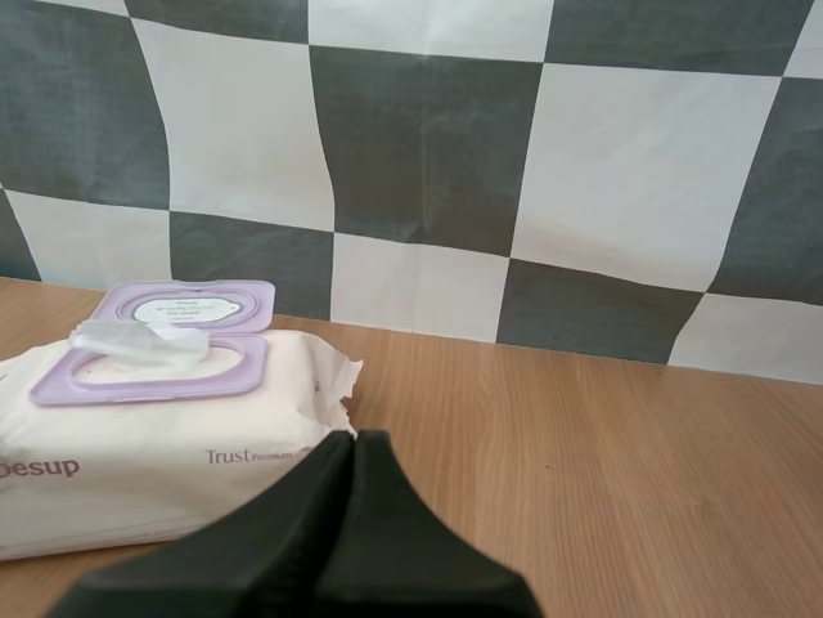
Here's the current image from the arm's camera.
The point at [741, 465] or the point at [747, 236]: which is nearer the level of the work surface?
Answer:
the point at [741, 465]
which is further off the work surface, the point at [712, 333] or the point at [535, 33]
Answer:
the point at [535, 33]
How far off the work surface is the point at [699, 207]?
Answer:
approximately 14.8 cm
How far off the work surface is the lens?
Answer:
approximately 23.6 cm
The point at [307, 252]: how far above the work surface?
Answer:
approximately 6.2 cm
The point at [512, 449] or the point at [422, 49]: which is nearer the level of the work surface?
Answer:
the point at [512, 449]
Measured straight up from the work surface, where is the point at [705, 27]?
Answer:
approximately 25.9 cm
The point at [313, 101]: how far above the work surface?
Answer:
approximately 19.2 cm
